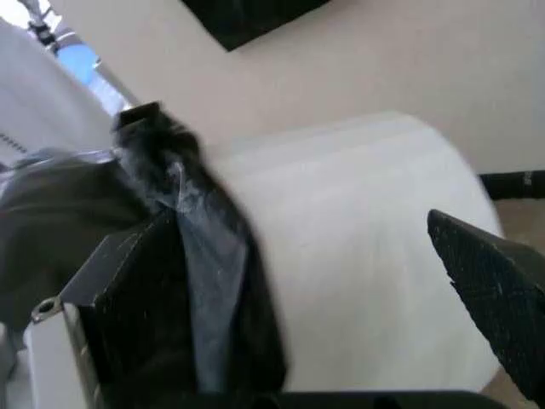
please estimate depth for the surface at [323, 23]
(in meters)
About 0.403 meters
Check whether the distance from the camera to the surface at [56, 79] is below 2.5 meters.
Yes
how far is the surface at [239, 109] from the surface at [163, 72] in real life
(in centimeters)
About 18.5 centimeters
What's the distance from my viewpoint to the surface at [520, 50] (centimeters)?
About 33.5 centimeters
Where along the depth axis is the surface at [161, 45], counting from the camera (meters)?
About 0.564 meters
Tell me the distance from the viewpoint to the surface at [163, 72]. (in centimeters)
About 62.5 centimeters
